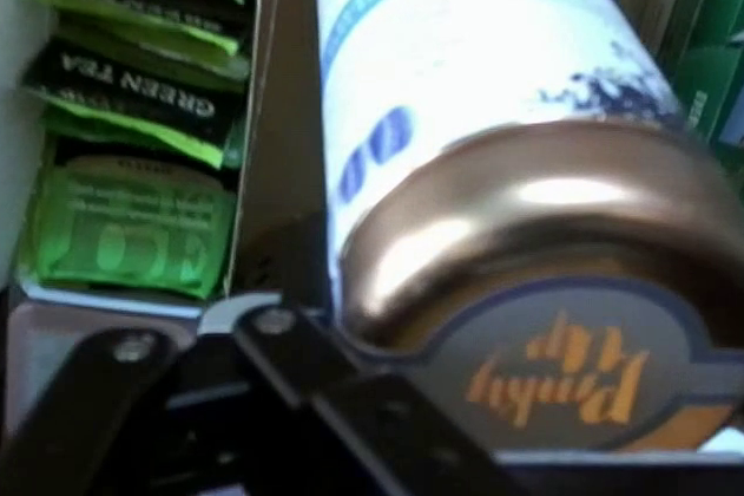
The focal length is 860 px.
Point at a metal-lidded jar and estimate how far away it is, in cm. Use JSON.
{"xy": [555, 275], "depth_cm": 11.1}
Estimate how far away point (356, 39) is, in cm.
15.9
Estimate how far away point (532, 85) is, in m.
0.13
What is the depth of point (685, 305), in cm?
11.5
